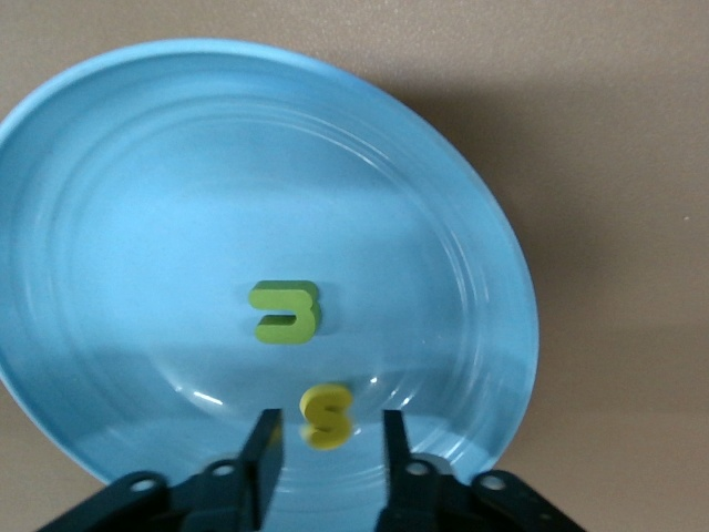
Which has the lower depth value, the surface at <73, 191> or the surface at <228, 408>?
Closer: the surface at <73, 191>
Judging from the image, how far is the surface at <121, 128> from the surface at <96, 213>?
I get 3.4 centimeters.
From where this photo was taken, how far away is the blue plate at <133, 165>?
That's 14.1 centimeters.
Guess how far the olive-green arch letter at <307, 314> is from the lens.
15.4 centimeters, roughly.
